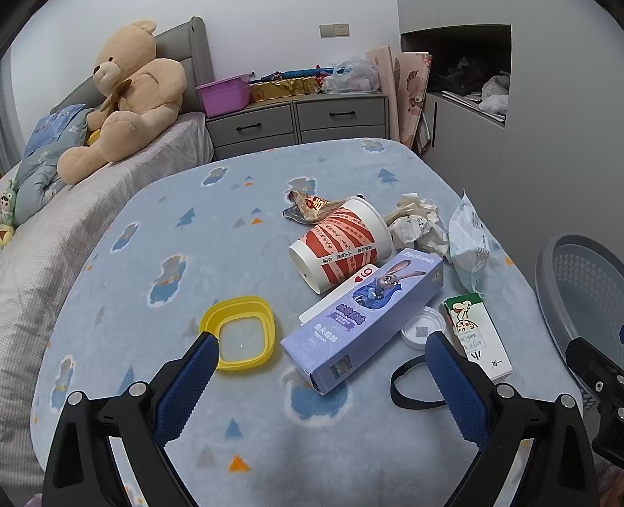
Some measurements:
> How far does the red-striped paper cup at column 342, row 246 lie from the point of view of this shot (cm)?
~22.0 cm
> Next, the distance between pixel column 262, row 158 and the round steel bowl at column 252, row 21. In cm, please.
not visible
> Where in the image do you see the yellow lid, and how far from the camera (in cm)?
column 239, row 332, 22.7 cm
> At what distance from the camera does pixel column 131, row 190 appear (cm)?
~61.3 cm
